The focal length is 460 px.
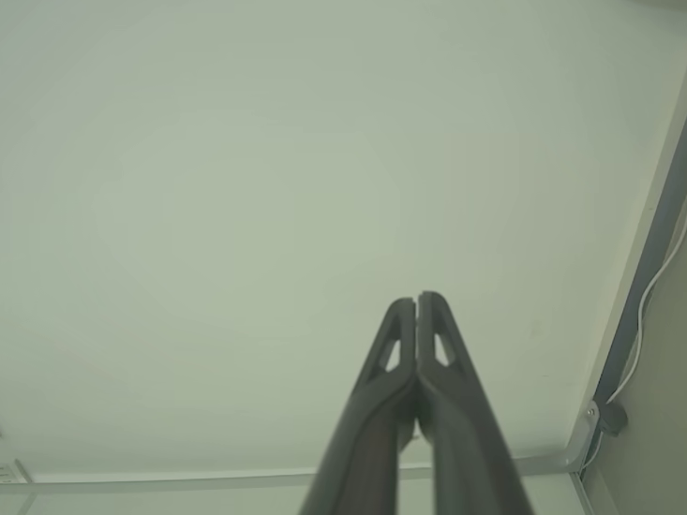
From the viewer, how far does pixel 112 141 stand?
2.310 feet

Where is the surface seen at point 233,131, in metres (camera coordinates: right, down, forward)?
(-0.154, -0.180, 0.690)

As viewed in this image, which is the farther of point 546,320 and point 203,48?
point 546,320

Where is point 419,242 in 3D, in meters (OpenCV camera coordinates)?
(0.127, -0.025, 0.770)

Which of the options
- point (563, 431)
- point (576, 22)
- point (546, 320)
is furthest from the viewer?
point (563, 431)

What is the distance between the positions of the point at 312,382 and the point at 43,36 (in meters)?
0.684

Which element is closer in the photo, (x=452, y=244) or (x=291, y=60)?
(x=291, y=60)

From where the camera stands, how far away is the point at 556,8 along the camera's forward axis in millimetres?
586

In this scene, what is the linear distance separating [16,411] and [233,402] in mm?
425

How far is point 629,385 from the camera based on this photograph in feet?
2.839

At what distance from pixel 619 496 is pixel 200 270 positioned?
0.969 metres

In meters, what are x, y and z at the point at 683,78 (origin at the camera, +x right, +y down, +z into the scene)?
(0.499, -0.267, 0.612)

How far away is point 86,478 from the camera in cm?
108.6

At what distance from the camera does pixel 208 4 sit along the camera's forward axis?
60.8 centimetres

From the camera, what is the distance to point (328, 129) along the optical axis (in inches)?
26.84

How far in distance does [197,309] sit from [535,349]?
2.117 ft

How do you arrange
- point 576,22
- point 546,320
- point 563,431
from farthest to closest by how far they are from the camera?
point 563,431 → point 546,320 → point 576,22

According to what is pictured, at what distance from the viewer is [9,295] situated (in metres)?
0.847

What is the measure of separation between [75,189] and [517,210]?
68.1 centimetres

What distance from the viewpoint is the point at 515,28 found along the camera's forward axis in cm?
60.0

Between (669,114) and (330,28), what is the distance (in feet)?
1.710

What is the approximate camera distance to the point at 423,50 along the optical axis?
621 millimetres
